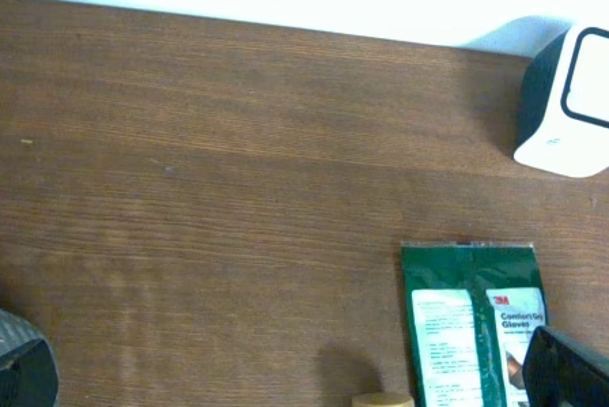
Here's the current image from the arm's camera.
Operator: How far does the green packet at (473,282) sit to either side of the jaws? I need it in cm. Positive means right.
Robot: 17.8
Operator: In the approach direction, what's the distance between the fingertips and the green packet at (473,282)? I need it in cm.
Robot: 26.1
